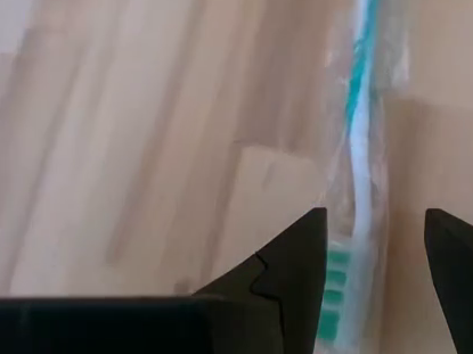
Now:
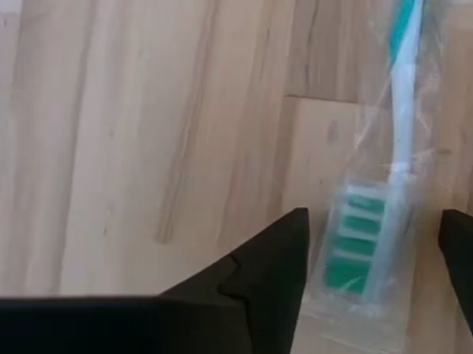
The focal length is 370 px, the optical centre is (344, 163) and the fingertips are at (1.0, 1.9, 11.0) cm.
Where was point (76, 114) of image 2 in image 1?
[49, 148]
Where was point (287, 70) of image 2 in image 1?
[237, 121]
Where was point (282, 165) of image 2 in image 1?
[224, 201]
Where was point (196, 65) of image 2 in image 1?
[160, 113]
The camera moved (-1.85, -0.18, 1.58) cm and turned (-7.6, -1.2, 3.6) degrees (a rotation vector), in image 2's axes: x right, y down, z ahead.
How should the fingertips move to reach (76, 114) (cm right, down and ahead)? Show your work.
In image 1: (49, 148)
Lens distortion: small, but there's too little parallax to triangulate reliably
Estimated depth ≈ 11.1 cm
Right of the camera = (x - centre x) × depth / focal length = (76 - 344) × 11.1 / 370 = -8.0 cm
Down from the camera = (y - centre y) × depth / focal length = (114 - 163) × 11.1 / 370 = -1.5 cm
Offset = (right, down, depth) - fingertips = (-8.0, -1.5, 11.1) - (1.0, 1.9, 11.0) = (-9.0, -3.4, 0.1) cm
Would closing now pinch that exact spot? no
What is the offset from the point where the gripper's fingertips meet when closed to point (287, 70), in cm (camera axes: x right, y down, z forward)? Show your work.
In image 1: (237, 121)
Lens distortion: small
Corrected for the turn = (237, 121) rotated by (7.6, 1.2, -3.6) degrees = (239, 77)
Parallax in x = 239 - 287 = -48 px
Pixels from centre = 239 - 344 = -105 px
Depth = (focal length × move right - pixels from centre × move ahead) / parallax = (370 × (-1.85) - (-105) × 1.58) / (-48) = (-684.5 - (-165.9)) / (-48) = -518.6 / (-48) = 10.8 cm
Right of the camera = (x - centre x) × depth / focal length = (287 - 344) × 10.8 / 370 = -1.7 cm
Down from the camera = (y - centre y) × depth / focal length = (70 - 163) × 10.8 / 370 = -2.7 cm
Offset = (right, down, depth) - fingertips = (-1.7, -2.7, 10.8) - (1.0, 1.9, 11.0) = (-2.7, -4.6, -0.2) cm
Would closing now pinch that exact spot? no
